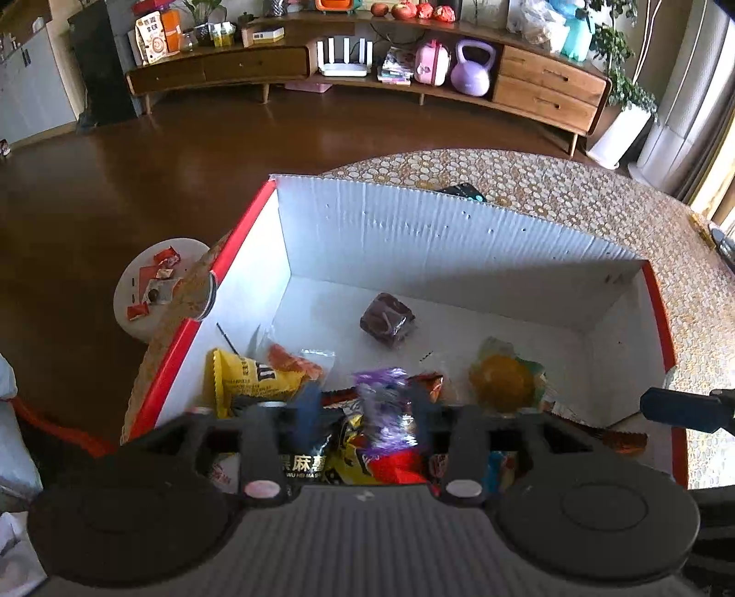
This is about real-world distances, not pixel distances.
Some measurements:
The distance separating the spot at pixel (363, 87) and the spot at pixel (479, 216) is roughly one hundred seventy-eight centimetres.
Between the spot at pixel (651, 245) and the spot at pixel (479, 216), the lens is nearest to the spot at pixel (479, 216).
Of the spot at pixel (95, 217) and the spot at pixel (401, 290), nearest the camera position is the spot at pixel (401, 290).
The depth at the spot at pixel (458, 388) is twenty-four centimetres.
